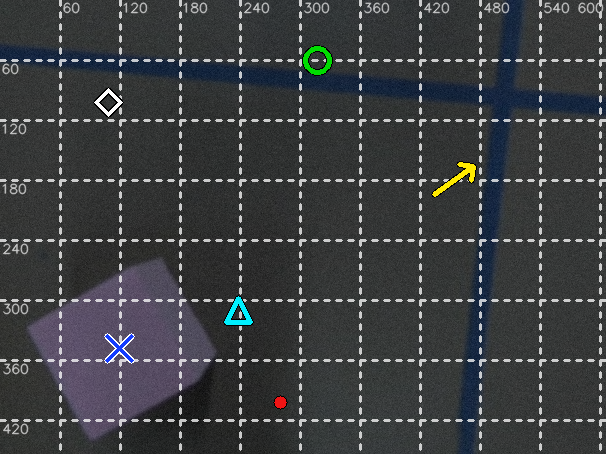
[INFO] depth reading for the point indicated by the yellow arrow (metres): 0.346
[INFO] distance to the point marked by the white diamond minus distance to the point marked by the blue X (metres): 0.059
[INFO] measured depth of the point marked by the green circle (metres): 0.345
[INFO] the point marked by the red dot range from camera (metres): 0.349
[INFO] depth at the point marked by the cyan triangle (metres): 0.348
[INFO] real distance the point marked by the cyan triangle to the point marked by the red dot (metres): 0.058
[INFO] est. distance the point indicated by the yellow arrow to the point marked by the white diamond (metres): 0.209
